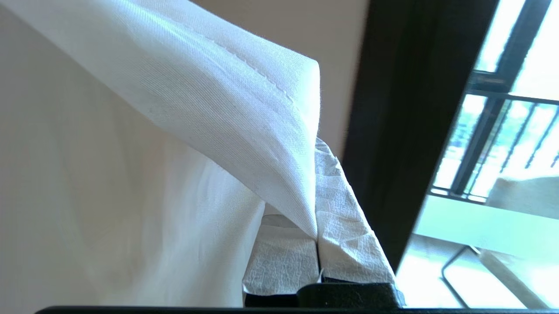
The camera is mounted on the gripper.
Input: distance camera pixel column 481, row 122
Give it in feet. A rough figure will do.
Output: Looks like 6 ft.
Input: I want to know how far pixel column 451, row 264 is from the camera. Give it in feet. A rough figure will do.
Output: I'd say 6 ft.
Input: Work out which of pixel column 422, row 246 and pixel column 508, row 46 is closer to the camera.
Output: It looks like pixel column 508, row 46 is nearer.
Input: What's the camera's distance to pixel column 491, row 54? Give it in feet. A rough figure will do.
Output: 5 ft.
Input: How far off is pixel column 475, row 110 from whoever took this picture? Give it in feet. A rough figure will do.
Output: Roughly 5 ft.
